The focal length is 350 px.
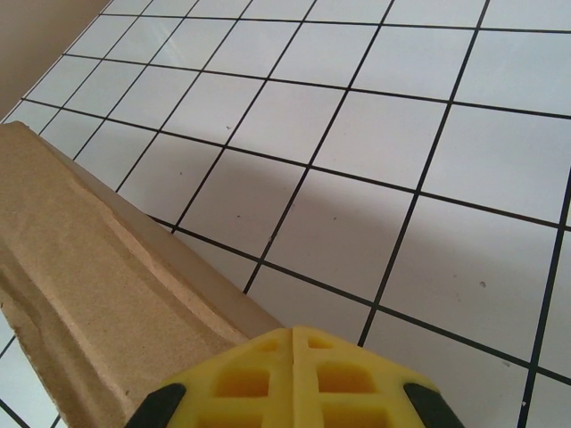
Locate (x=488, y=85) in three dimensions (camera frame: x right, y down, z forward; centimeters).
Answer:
(18.4, -12.0, 31.6)

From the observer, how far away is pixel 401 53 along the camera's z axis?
14.35 inches

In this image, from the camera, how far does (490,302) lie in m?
0.235

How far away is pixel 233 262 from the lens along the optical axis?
305 millimetres

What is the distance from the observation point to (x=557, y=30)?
323 mm

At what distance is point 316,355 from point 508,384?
0.203 m

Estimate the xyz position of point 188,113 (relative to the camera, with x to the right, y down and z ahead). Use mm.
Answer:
(-114, -123, 415)

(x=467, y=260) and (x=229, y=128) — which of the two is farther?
(x=229, y=128)

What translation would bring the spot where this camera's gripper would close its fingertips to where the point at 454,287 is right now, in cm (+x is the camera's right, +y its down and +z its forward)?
(11.7, 1.5, 15.3)

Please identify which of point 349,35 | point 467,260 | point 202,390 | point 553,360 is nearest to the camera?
point 202,390

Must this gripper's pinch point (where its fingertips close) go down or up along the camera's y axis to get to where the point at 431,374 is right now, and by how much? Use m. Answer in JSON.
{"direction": "down", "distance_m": 0.067}

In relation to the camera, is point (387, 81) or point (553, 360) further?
point (387, 81)

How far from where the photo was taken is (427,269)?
25.7 centimetres

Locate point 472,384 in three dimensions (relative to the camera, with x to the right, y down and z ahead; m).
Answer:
(0.117, 0.104, 0.217)

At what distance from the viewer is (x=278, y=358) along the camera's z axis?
0.073 meters

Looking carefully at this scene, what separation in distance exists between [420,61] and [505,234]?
0.198 metres

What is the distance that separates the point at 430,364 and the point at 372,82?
266mm

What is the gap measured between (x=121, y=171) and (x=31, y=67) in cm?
36.2

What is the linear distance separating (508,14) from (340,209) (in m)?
0.268

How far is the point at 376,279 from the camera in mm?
264

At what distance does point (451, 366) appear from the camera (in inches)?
8.84

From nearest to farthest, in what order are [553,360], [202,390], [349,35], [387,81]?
[202,390]
[553,360]
[387,81]
[349,35]

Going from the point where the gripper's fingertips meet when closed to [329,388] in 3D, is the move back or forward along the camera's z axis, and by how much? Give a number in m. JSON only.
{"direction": "back", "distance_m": 0.022}

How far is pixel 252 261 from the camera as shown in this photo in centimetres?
30.1

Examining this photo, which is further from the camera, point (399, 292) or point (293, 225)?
point (293, 225)

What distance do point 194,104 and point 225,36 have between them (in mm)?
122

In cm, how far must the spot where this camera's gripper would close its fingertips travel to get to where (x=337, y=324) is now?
17.3
